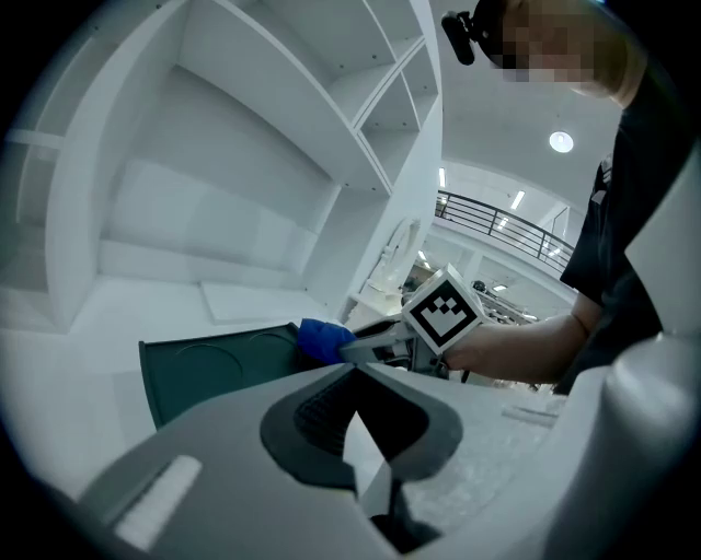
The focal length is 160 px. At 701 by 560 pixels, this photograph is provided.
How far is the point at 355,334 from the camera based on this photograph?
0.858ft

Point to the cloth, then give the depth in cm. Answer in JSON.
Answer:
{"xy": [321, 339], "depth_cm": 23.0}

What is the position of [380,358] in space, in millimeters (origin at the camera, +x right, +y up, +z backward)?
(35, -98, -197)

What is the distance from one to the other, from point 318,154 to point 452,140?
14.990 ft

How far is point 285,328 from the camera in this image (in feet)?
0.957

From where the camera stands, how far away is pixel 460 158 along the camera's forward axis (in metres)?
3.282

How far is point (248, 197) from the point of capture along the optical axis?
41.7 cm

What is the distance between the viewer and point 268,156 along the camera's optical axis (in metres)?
0.401

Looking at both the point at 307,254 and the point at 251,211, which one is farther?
the point at 307,254

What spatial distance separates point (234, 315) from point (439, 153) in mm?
2126

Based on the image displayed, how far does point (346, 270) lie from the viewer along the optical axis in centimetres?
61.8

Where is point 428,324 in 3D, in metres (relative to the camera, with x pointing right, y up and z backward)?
(0.079, -0.045, -0.159)

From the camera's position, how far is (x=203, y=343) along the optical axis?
6.34 inches

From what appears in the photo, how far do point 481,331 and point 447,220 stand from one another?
13.378ft

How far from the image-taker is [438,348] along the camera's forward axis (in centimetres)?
15.5

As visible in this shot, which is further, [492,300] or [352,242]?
[492,300]

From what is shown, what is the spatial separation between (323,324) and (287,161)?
0.532 meters

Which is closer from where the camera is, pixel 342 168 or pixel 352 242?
pixel 342 168
